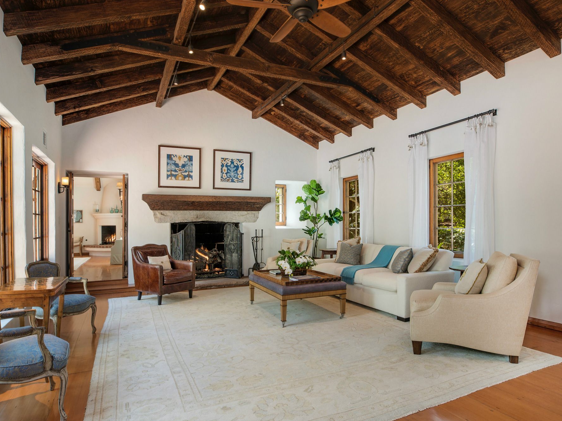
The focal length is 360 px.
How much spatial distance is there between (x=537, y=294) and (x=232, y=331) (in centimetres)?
352

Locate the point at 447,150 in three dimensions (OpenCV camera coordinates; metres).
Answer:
(2.43, -0.87, 5.38)

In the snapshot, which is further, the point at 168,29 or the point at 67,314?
the point at 168,29

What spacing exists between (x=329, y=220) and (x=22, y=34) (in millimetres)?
5754

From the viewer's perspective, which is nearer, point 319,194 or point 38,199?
point 38,199

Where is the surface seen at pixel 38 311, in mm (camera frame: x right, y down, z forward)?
(-2274, 949, 3297)

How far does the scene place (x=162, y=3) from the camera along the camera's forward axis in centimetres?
377

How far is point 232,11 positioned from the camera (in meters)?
4.73

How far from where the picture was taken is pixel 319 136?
8.23m

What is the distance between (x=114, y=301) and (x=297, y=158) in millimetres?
4812

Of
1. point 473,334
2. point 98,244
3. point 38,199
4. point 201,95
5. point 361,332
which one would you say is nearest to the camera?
point 473,334

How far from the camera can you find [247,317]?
4.60 m

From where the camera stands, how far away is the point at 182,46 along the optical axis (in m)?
4.75

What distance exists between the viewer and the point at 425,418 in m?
2.32

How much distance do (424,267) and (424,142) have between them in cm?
204

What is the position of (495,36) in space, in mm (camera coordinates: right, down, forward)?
(2486, -2023, 4293)

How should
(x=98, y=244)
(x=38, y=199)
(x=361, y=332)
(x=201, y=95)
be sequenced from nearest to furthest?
(x=361, y=332) → (x=38, y=199) → (x=201, y=95) → (x=98, y=244)

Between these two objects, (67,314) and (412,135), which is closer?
(67,314)

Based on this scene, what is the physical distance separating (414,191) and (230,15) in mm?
3763

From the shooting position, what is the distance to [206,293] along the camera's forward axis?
6.22 metres

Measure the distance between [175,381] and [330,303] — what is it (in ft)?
9.87

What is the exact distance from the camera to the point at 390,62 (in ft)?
17.2

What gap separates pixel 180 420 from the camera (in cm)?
223
